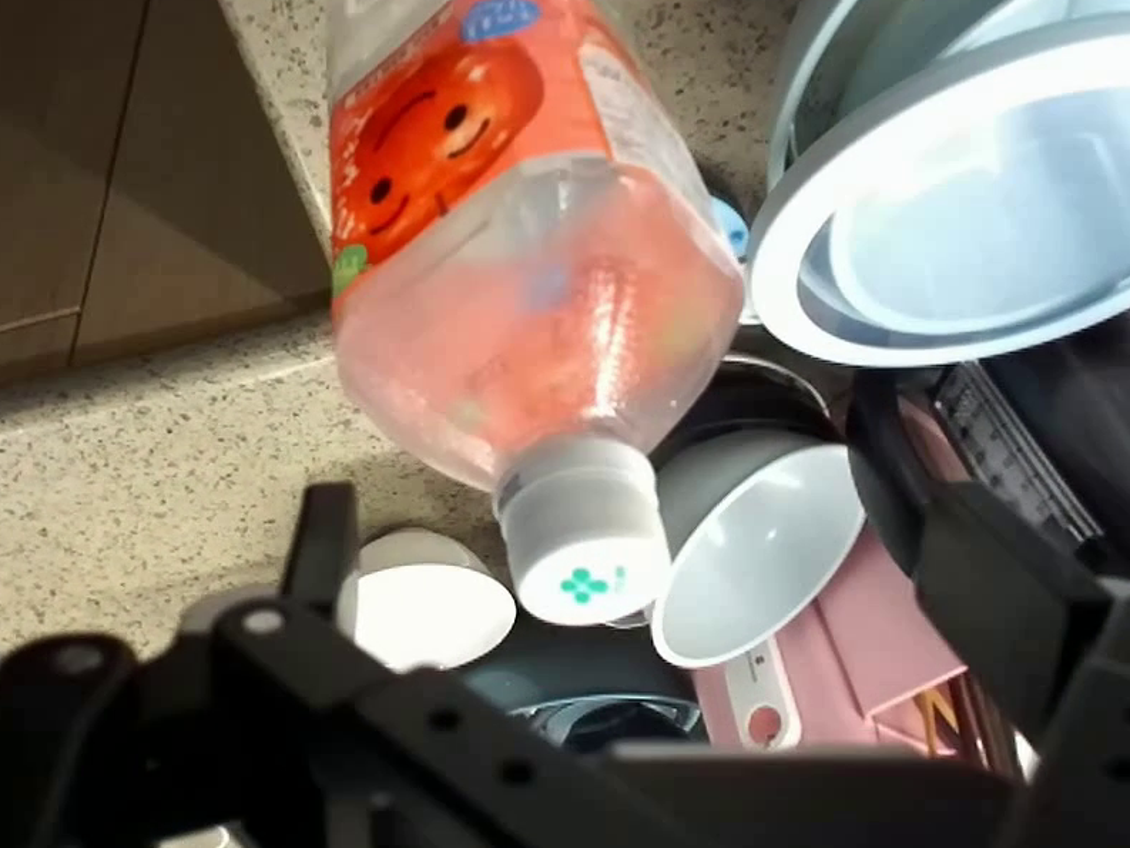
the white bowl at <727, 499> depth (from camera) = 0.509 m
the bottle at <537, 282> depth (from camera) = 0.210 m
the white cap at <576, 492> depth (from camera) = 0.196 m
